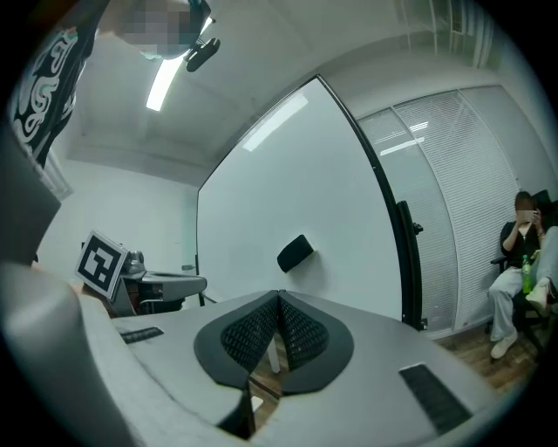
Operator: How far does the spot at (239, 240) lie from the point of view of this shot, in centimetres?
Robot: Roughly 52 centimetres.
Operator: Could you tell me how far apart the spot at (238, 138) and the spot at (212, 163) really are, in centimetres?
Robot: Roughly 74 centimetres.
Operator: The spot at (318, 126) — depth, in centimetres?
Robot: Roughly 33 centimetres.
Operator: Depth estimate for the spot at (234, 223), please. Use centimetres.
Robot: Roughly 56 centimetres.
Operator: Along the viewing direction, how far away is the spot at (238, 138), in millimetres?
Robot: Roughly 2171 millimetres.
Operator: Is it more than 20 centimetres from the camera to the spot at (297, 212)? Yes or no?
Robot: Yes.
